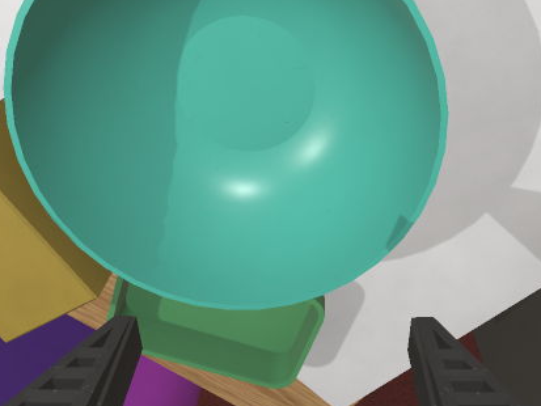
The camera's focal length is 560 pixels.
Q1. 280 millimetres — is the tray at <223, 334> closer than that to the camera? Reply YES or NO.
A1. NO

Q2. Tell me how far into the scene the bowl at <225, 100> sits, measured from the camera. Use millimetres. Tell me briefly.
A2. Estimated at 298 millimetres.

Q3. Camera distance of the spot at <309, 287>, in millimetres? Tell me briefly.
A3. About 273 millimetres.

Q4. is the spot at <359, 221> further away than 200 millimetres from cam
Reply YES or NO.
A4. YES

Q5. Distance between the spot at <309, 287> and the spot at <359, 221> please
Use millimetres. Tell me briefly.
A5. About 41 millimetres, straight-line.

Q6. Relative to the camera, is the spot at <459, 320> nearer than the spot at <529, 343>? Reply YES or NO.
A6. YES

